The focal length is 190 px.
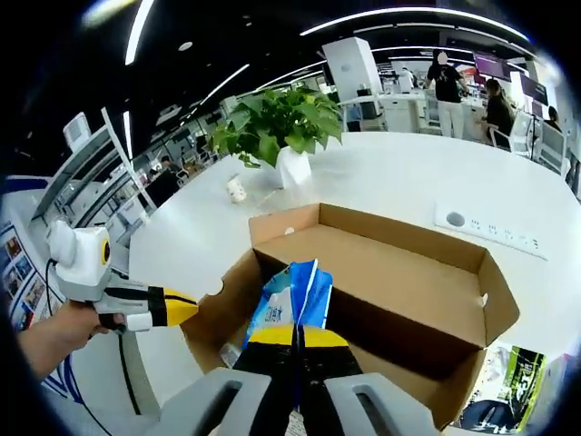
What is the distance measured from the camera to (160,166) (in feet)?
13.91

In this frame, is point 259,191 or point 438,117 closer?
point 259,191

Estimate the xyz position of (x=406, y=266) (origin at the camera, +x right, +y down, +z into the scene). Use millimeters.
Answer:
(134, 40, 210)

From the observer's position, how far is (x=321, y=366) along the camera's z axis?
0.07m

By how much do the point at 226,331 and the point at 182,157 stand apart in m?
6.11

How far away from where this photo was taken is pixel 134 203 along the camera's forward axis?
1.43m

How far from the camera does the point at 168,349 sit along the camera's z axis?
26.5 cm

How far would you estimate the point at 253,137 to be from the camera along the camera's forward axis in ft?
1.46

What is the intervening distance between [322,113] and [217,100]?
646.6cm

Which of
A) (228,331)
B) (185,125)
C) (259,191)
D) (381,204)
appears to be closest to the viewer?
(228,331)

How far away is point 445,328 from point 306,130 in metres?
0.49

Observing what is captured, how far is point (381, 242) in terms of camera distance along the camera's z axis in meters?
0.28

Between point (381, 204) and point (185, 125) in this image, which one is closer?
point (381, 204)

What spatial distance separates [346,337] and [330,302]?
6.4 cm

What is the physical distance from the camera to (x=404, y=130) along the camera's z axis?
88.49 inches

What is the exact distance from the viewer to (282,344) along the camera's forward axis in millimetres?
82

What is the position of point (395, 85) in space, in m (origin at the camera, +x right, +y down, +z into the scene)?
(2.378, -3.654, 3.189)

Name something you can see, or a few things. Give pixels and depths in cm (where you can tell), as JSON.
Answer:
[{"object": "box", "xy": [399, 272], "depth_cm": 19.9}, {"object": "white power strip", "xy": [490, 231]}, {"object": "pack", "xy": [292, 295], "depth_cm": 12.2}]
